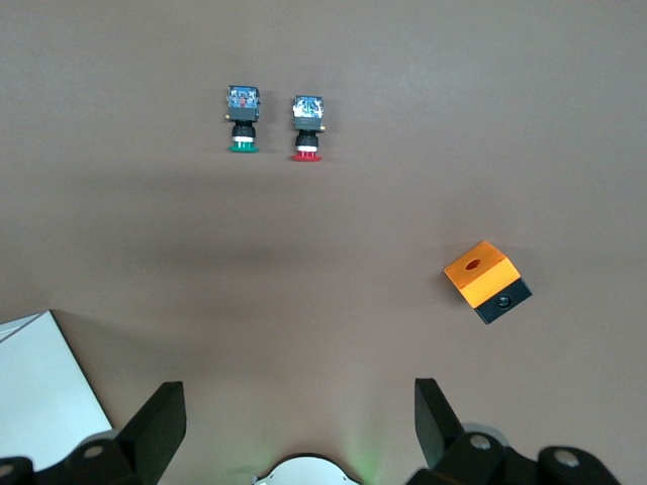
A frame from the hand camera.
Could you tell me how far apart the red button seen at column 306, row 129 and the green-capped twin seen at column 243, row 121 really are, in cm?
It comes to 8.0 cm.

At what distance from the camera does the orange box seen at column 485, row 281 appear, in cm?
49.1 cm, roughly.

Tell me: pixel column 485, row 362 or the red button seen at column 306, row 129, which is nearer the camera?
That's the red button seen at column 306, row 129.

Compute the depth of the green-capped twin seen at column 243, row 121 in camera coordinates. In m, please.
Looks like 0.484 m.

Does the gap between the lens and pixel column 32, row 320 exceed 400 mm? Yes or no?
Yes.

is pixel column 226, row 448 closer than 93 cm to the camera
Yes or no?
Yes.

